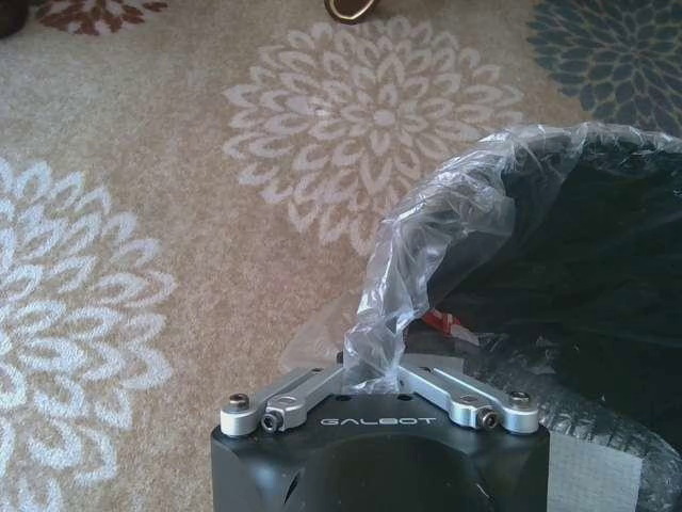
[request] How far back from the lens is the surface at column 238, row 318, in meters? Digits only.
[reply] 0.47
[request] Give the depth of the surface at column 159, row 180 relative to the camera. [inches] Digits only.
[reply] 21
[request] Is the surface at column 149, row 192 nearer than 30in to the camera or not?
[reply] Yes.
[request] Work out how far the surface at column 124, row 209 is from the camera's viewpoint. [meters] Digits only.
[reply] 0.52
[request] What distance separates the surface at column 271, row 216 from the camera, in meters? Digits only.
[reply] 0.53
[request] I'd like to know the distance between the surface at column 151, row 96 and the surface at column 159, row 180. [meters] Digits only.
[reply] 0.14
